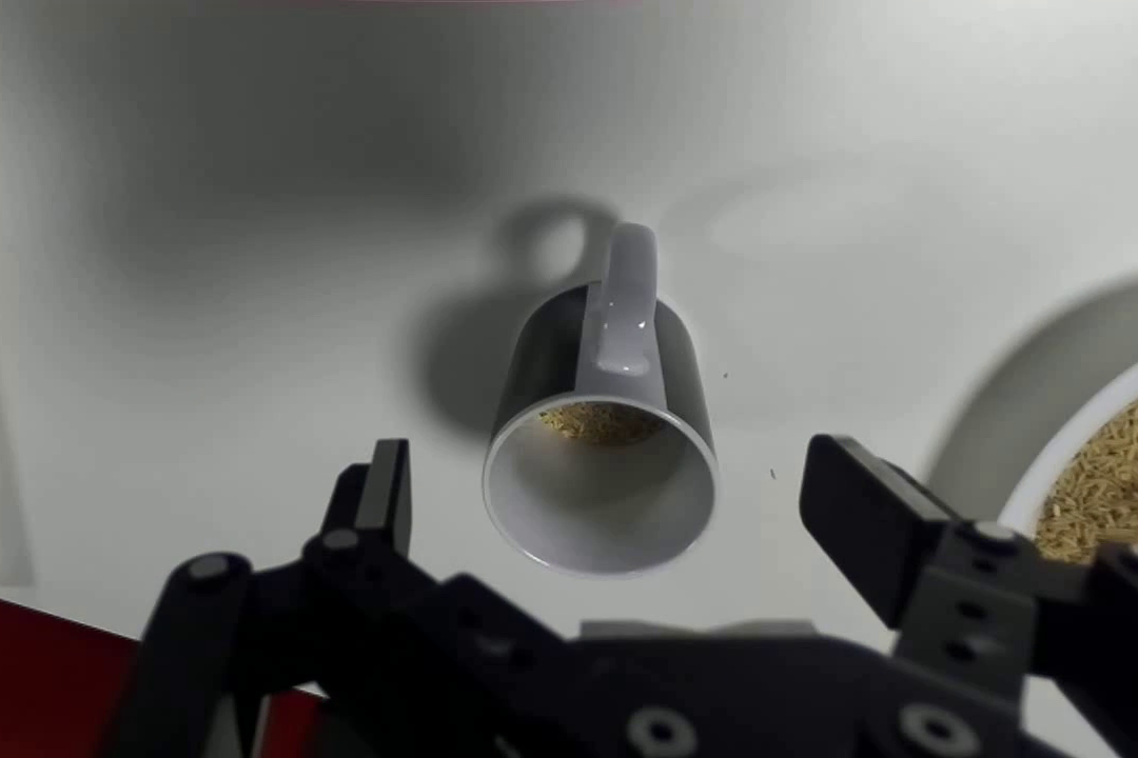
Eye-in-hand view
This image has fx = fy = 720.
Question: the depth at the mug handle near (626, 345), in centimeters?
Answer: 25.3 centimeters

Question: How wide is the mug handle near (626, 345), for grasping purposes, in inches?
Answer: 0.7 inches

